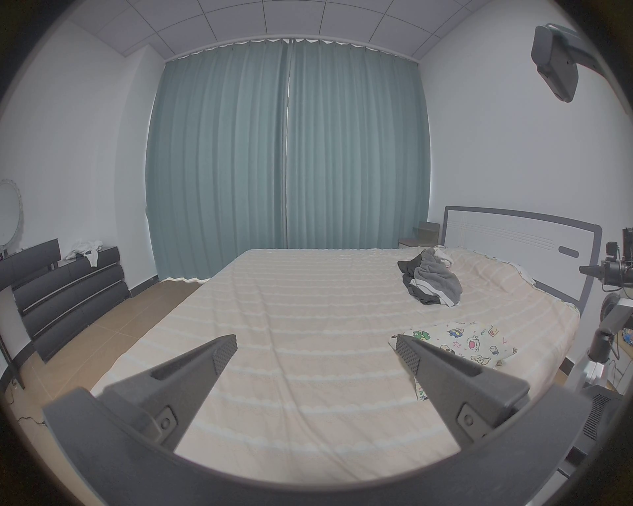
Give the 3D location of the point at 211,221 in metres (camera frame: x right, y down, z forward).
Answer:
(-1.108, -0.330, 1.614)

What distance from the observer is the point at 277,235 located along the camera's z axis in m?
1.695

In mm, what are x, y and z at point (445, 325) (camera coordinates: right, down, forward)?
(383, 215, 407)

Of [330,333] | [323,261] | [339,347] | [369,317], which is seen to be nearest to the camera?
[339,347]

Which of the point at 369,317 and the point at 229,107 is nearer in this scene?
the point at 369,317

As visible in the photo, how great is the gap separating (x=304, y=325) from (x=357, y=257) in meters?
0.847

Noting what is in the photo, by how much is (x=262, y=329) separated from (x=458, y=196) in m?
1.957

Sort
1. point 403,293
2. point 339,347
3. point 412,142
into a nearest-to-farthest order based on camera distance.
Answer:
point 339,347 < point 403,293 < point 412,142

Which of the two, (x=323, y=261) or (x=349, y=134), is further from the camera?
(x=349, y=134)

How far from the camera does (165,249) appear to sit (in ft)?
5.282

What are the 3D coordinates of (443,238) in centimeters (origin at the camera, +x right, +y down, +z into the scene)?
(136.2, -15.9, 156.8)

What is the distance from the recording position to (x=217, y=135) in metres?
1.380

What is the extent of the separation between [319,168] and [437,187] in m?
1.351

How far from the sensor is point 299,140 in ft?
4.880

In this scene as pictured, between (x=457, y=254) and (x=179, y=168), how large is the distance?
105.34 inches

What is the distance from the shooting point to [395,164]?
1647mm

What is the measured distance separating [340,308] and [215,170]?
1763 millimetres

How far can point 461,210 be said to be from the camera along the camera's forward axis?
1306 mm

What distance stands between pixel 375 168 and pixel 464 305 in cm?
154.7

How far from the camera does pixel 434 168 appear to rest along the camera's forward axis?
5.318ft

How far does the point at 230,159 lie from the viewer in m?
1.473

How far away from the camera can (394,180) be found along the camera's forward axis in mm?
1683

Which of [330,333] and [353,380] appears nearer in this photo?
[353,380]
